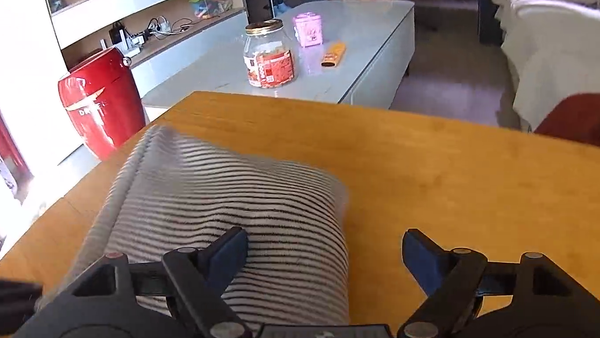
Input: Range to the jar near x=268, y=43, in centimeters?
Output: 68.2cm
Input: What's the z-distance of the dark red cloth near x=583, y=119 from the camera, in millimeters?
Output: 423mm
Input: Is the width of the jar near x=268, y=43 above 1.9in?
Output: yep
